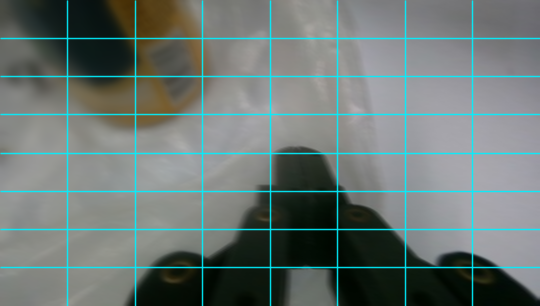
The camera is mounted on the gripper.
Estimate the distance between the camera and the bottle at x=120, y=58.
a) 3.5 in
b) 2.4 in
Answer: a
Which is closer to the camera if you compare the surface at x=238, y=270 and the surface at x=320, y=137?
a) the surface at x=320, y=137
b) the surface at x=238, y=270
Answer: b
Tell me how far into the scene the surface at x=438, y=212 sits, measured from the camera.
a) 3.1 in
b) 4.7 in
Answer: b
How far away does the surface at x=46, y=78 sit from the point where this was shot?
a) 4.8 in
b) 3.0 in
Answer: a
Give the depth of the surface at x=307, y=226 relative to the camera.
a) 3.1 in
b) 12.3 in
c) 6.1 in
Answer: a
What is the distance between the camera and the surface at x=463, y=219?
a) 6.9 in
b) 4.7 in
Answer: b
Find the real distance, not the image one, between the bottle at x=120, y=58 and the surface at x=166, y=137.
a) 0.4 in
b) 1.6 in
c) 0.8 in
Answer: b
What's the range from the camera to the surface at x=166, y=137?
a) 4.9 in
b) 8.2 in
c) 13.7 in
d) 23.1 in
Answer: a
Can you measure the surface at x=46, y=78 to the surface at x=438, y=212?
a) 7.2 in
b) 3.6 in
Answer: a
